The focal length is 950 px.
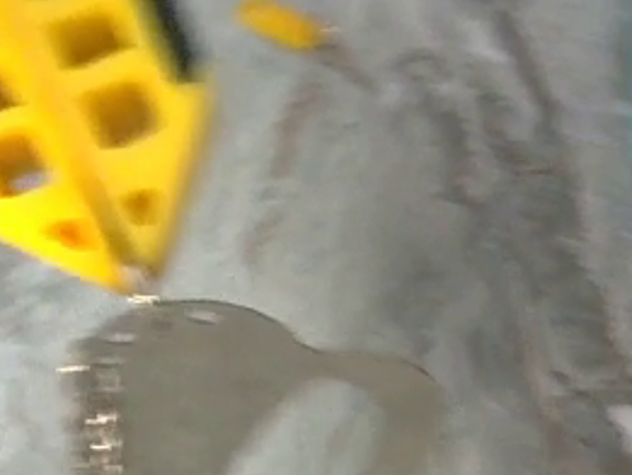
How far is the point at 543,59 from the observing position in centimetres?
47.9

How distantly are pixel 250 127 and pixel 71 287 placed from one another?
0.112 m

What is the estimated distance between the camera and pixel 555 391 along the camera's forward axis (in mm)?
355

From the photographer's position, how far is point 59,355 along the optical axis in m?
0.364

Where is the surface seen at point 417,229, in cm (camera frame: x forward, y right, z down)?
(40.6, 4.4, -0.4)

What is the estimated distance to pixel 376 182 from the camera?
1.385ft

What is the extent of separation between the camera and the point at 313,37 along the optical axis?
483mm

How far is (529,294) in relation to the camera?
0.383 m

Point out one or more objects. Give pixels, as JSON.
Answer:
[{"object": "keyring", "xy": [187, 398]}]

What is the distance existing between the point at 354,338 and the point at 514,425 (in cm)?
7.1

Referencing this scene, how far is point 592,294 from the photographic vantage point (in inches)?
15.11

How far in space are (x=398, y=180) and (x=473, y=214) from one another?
3.7 cm

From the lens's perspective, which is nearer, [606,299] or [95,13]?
[95,13]

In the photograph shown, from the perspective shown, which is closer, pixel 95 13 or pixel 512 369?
pixel 95 13

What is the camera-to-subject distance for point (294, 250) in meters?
0.397

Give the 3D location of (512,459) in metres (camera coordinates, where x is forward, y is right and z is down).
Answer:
(0.336, 0.072, 0.081)

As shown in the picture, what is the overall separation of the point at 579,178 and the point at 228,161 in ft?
0.522
